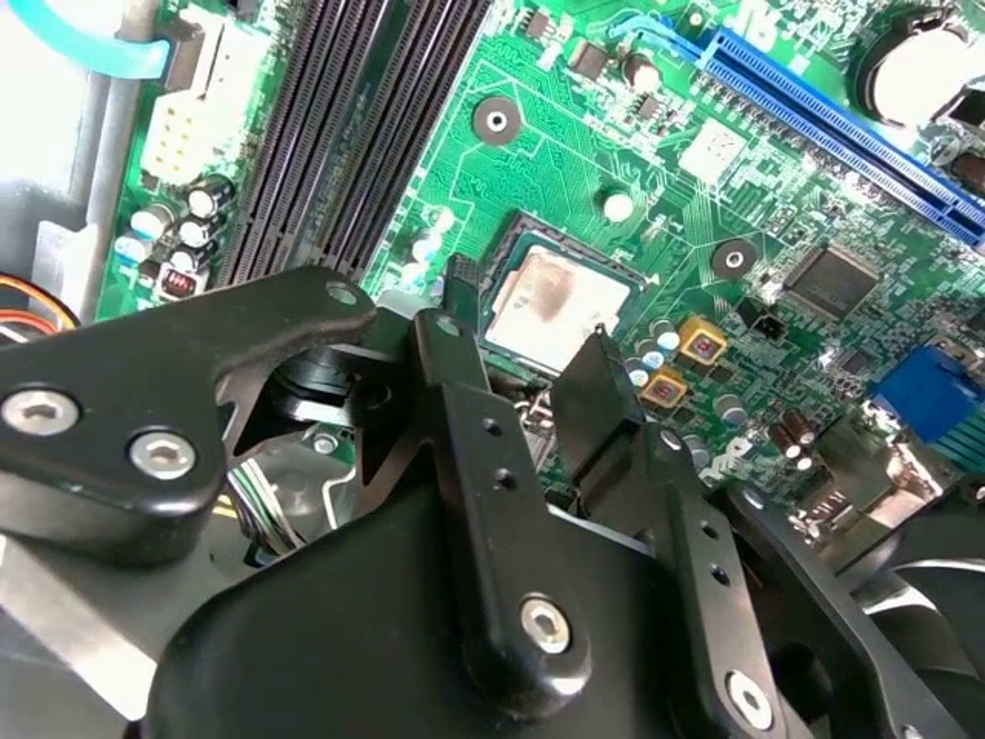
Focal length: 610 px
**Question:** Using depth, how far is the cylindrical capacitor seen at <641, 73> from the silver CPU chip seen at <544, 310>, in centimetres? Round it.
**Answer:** 6 centimeters

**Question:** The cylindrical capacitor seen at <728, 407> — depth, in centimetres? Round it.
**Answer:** 19 centimeters

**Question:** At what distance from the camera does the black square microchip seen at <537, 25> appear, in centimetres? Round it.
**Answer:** 14 centimeters

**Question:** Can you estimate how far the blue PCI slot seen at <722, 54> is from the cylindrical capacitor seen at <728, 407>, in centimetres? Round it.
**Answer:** 10 centimeters

